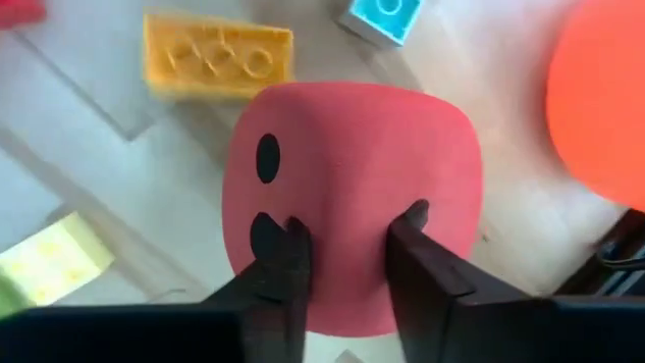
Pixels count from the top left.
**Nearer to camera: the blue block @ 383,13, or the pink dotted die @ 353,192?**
Pretty sure it's the pink dotted die.

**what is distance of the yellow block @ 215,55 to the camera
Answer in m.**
It's about 0.152 metres away.

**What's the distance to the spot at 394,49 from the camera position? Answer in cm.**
The depth is 19.4 centimetres.

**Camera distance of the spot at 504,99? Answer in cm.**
The depth is 21.7 centimetres.

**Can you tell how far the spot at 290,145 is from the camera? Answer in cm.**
It's 10.5 centimetres away.

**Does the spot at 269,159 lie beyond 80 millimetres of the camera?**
Yes

